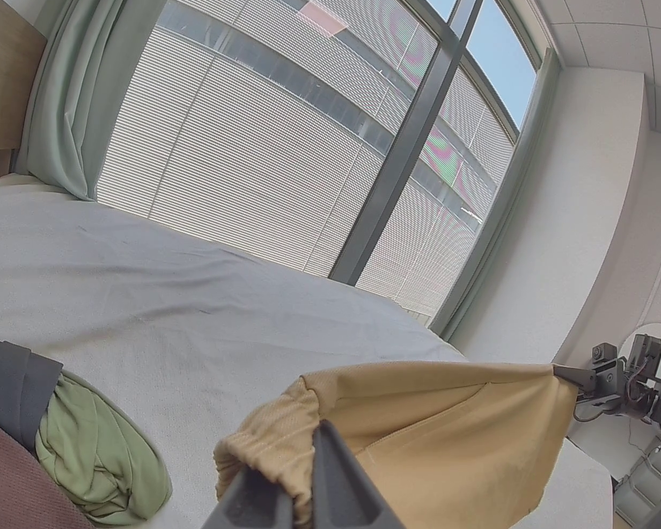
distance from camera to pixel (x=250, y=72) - 1.0 m.
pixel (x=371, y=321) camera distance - 1.0 m.
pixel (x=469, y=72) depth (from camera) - 1.5 m.
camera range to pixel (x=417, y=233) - 1.7 m.
